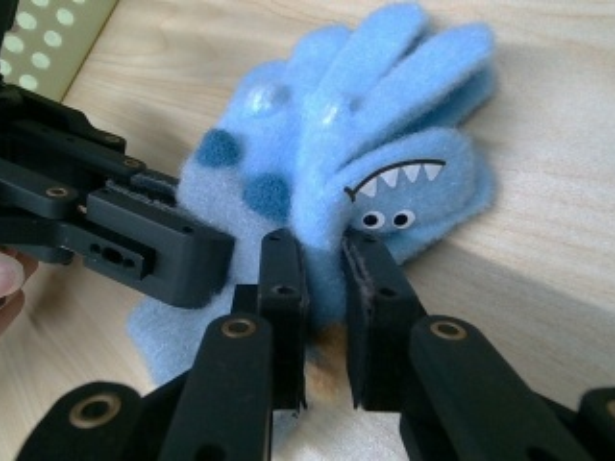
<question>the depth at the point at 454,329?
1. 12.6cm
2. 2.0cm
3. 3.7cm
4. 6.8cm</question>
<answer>4</answer>
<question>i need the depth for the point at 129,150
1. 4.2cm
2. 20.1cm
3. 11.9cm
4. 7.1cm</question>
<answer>2</answer>
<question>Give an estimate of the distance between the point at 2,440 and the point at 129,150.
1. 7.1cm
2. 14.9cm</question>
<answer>2</answer>
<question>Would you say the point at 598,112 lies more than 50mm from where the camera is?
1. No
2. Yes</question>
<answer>2</answer>
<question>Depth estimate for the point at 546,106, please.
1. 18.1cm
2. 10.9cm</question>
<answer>2</answer>
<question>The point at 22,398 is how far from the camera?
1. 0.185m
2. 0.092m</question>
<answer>1</answer>
